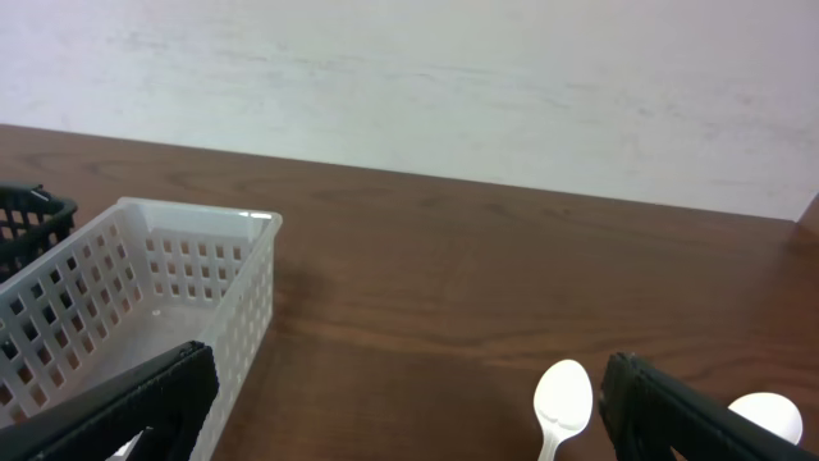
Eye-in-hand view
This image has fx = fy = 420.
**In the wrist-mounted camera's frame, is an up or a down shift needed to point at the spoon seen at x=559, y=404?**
Going by the hand-eye camera, the hand must shift toward the spoon seen at x=559, y=404 down.

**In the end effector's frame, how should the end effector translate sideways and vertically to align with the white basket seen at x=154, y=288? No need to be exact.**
To line the gripper up with the white basket seen at x=154, y=288 in its own frame, it should move 8 inches left and 4 inches down.

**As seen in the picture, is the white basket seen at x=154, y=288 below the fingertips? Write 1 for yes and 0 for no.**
0.

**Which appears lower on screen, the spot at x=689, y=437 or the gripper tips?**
In the photo, the spot at x=689, y=437 appears lower than the gripper tips.

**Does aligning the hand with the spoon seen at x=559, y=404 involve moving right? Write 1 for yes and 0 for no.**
1

